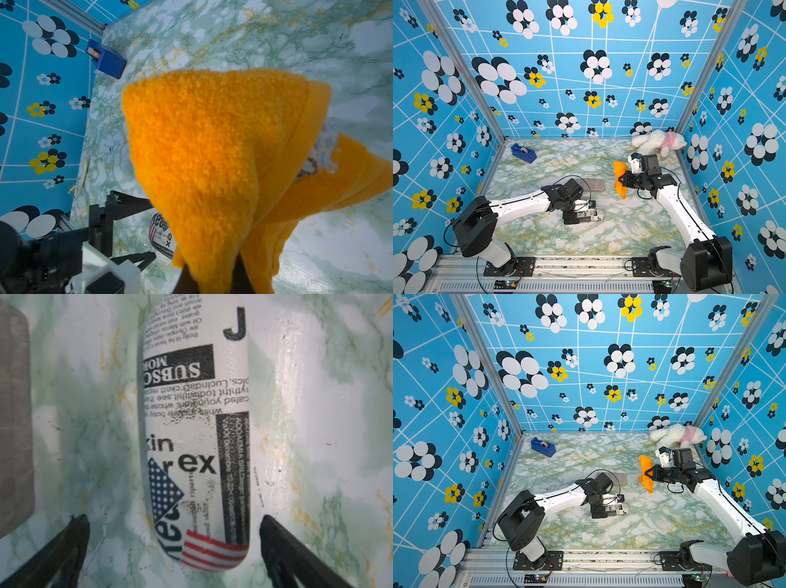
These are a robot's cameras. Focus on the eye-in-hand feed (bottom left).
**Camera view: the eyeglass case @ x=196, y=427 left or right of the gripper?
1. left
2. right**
2. right

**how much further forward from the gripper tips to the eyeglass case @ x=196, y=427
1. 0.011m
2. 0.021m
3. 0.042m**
2. 0.021m

